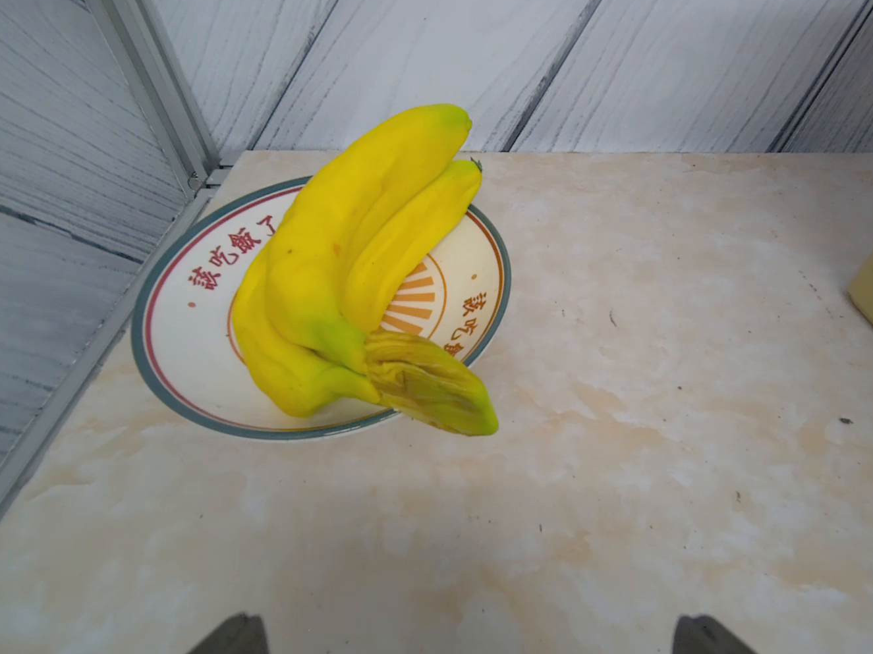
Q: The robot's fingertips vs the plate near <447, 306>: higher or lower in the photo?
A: lower
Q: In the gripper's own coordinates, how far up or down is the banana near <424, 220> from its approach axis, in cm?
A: up by 5.0 centimetres
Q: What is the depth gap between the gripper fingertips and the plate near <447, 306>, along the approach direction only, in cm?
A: roughly 17.6 centimetres
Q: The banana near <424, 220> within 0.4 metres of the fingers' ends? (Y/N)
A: Y
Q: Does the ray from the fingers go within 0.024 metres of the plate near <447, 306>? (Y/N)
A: Y
